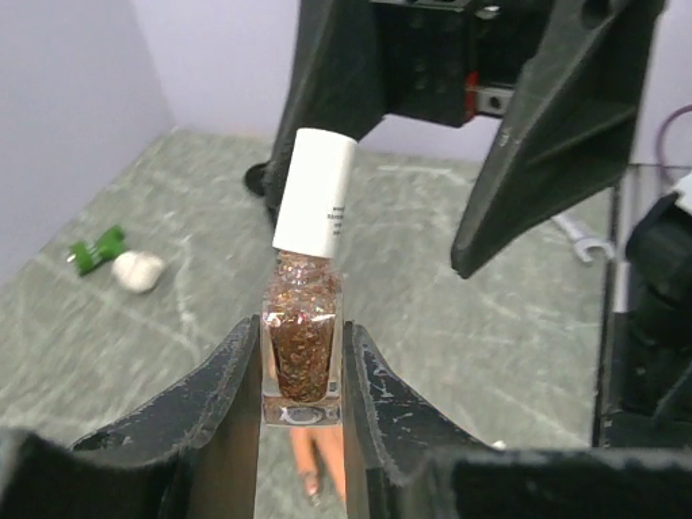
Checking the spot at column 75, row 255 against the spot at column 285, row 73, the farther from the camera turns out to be the spot at column 285, row 73.
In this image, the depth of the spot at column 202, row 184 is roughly 0.858 meters.
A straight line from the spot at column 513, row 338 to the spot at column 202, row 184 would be 0.501 meters long.
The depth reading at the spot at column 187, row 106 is 0.969 meters.
